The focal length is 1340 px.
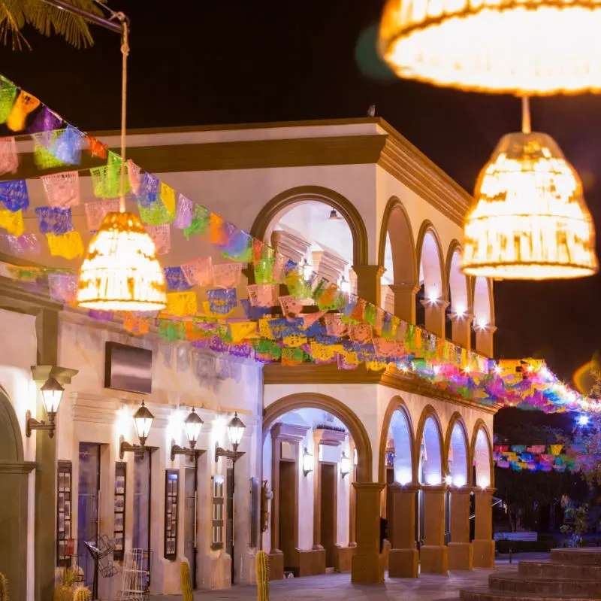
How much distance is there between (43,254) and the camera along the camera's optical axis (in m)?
20.9

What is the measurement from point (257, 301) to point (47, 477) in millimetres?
4961

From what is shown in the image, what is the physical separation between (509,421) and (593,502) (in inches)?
219

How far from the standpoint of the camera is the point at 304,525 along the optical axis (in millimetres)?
29391

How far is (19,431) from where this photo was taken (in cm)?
1734

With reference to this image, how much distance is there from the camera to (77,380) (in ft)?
63.7

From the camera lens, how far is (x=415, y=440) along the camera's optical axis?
28438 millimetres

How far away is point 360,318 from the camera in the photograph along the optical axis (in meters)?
23.4

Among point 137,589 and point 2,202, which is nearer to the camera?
point 2,202

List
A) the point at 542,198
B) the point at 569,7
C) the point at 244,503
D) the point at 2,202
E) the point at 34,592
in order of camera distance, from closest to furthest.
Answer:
the point at 569,7 < the point at 542,198 < the point at 2,202 < the point at 34,592 < the point at 244,503

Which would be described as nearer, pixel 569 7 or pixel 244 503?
pixel 569 7

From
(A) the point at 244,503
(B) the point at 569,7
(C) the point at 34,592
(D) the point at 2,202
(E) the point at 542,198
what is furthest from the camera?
(A) the point at 244,503

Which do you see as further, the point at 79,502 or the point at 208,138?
the point at 208,138

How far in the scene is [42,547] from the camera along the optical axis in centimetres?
1777

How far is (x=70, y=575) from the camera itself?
59.9ft

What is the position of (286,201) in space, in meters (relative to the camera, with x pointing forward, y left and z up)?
(25.39, 0.26, 1.86)

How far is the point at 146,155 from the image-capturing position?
26531mm

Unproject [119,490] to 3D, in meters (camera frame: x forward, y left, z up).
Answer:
(20.75, 2.79, -2.94)

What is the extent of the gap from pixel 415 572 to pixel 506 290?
27270 millimetres

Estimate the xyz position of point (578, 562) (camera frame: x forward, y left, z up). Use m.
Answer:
(22.48, -4.65, -4.38)

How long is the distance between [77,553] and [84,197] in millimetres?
8631

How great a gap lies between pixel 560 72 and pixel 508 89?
0.41ft

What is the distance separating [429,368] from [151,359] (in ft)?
27.8
